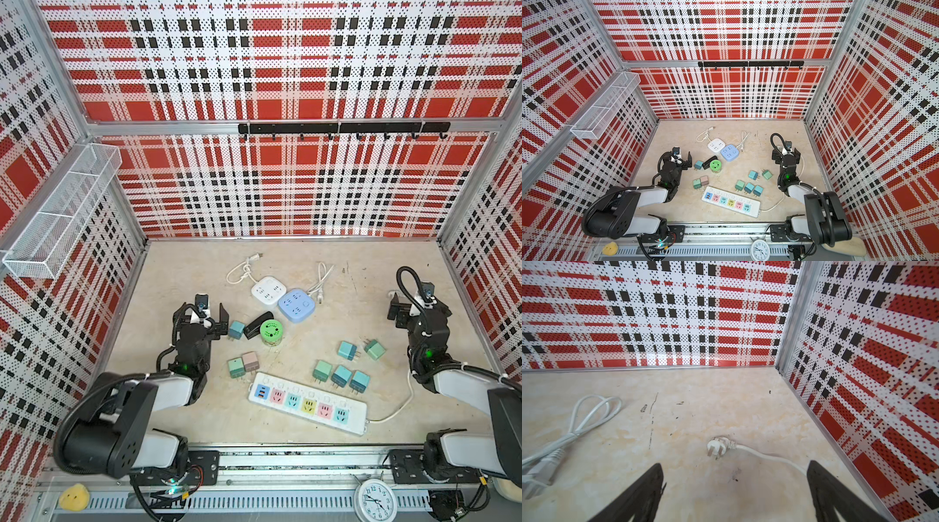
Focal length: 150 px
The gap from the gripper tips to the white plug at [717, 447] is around 16 cm.
